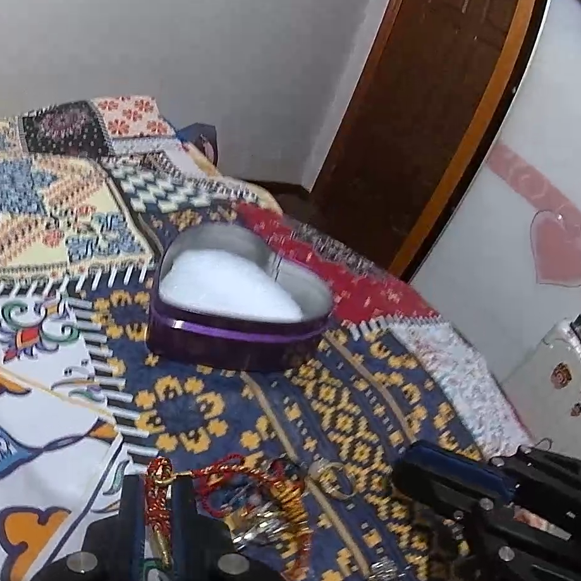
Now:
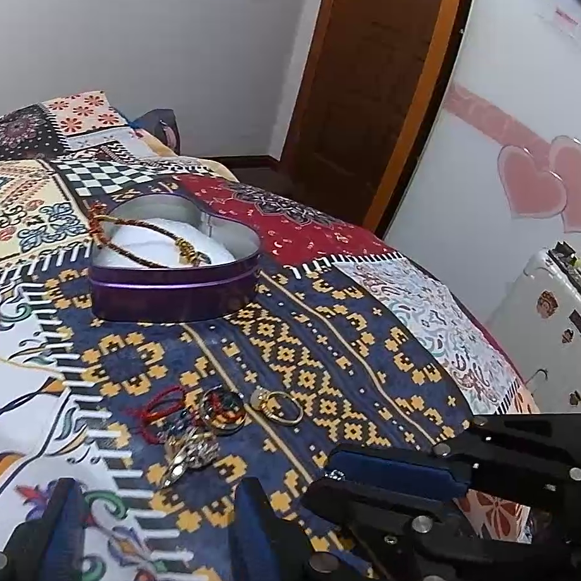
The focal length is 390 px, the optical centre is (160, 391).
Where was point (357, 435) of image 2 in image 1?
[403, 516]
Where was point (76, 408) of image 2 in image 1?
[129, 461]
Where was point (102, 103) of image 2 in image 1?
[151, 110]
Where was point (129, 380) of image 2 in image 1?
[187, 433]
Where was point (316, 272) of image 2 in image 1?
[373, 334]
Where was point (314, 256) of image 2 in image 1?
[371, 315]
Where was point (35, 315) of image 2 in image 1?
[82, 340]
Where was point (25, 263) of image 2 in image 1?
[73, 276]
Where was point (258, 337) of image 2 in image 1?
[319, 401]
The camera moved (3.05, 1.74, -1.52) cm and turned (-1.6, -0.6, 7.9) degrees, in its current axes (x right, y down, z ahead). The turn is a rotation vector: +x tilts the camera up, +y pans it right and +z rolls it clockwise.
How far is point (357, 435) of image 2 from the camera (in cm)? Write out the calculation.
Same point in image 1: (403, 516)
Lens distortion: too large to triangulate
Estimated depth ≈ 16.5 cm
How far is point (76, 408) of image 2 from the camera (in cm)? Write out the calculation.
Same point in image 1: (129, 461)
Lens distortion: small
With the camera's turn undone = (129, 461) rotated by (1.6, 0.6, -7.9) degrees = (142, 453)
Shift in x = 142 - 76 = 66 px
Pixels from centre = 142 - 160 = -18 px
Depth = (focal length · move right - pixels from centre · move ahead) / shift = (390 · 3.05 - (-18) · (-1.52)) / 66 = (1189.5 - 27.36) / 66 = 1162.14 / 66 = 17.6 cm
